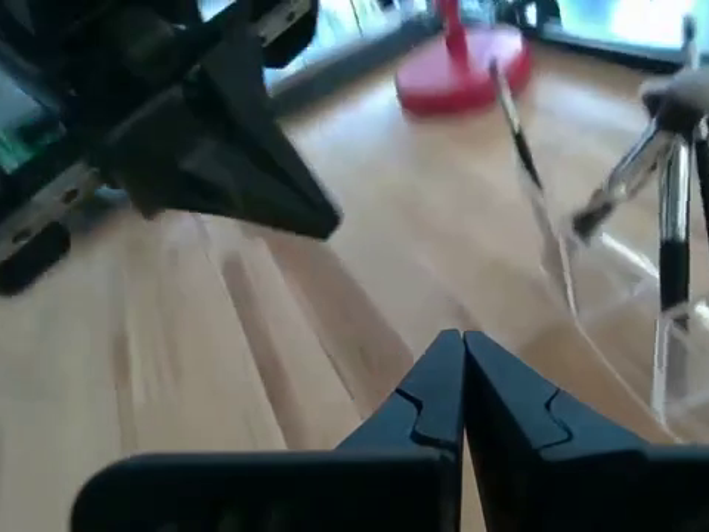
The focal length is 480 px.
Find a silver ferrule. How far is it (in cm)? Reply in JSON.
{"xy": [677, 169], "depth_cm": 20.5}
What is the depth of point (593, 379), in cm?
24.5
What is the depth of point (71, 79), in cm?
16.2
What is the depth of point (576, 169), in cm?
36.9
